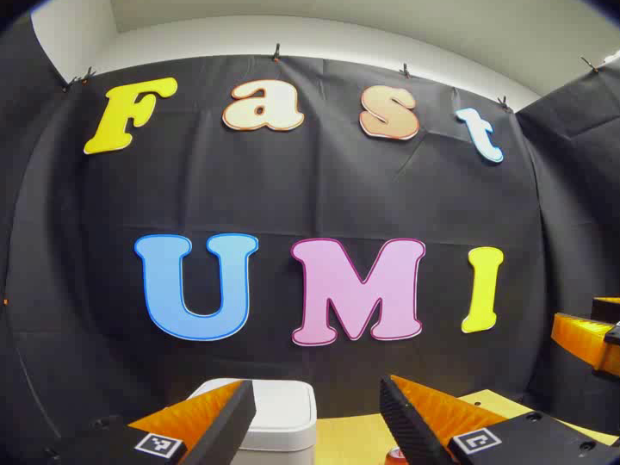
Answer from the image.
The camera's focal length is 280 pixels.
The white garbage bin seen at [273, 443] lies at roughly 0.249 m from the camera.
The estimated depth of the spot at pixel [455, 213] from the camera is 0.731 m.
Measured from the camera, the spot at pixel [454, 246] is 0.718 m away.
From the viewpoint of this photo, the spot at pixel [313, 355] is 0.660 m away.
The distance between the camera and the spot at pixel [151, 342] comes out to 0.623 m.
